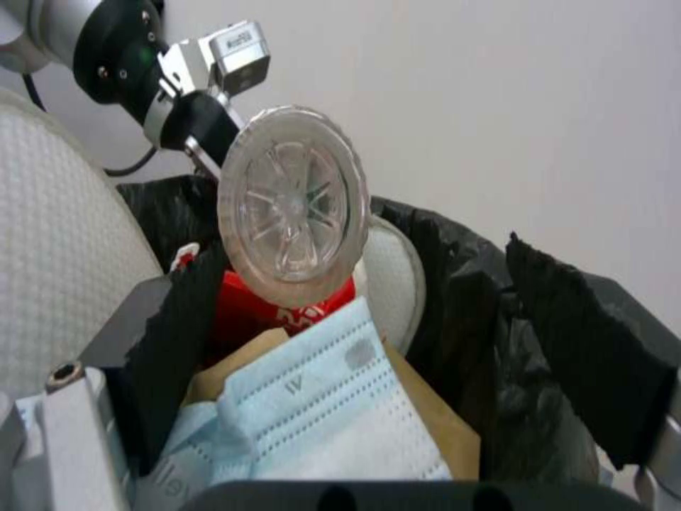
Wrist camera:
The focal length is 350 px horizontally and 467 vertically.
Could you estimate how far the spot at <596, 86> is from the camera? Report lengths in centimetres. 32.1 centimetres
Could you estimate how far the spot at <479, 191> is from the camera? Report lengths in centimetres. 40.6 centimetres
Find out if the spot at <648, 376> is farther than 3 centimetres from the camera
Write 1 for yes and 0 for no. 1
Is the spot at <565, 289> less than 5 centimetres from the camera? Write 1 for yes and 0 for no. 0
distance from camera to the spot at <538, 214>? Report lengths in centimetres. 36.2 centimetres
